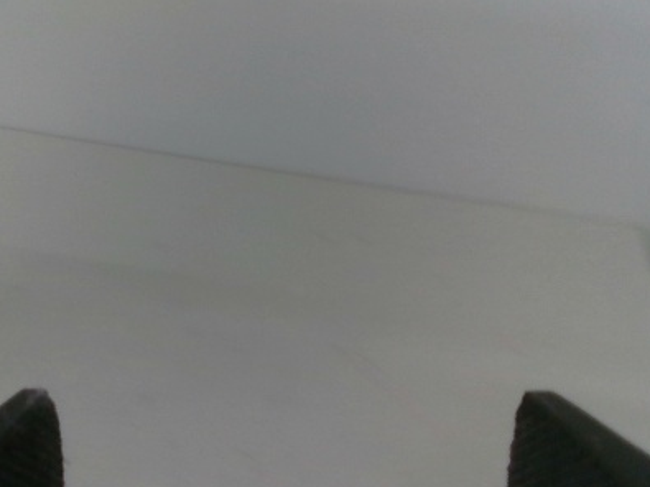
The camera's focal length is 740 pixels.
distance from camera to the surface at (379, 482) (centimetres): 41.1
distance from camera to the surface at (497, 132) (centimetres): 64.0
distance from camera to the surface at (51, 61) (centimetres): 65.0
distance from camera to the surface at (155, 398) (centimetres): 43.7
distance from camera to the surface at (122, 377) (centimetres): 44.9
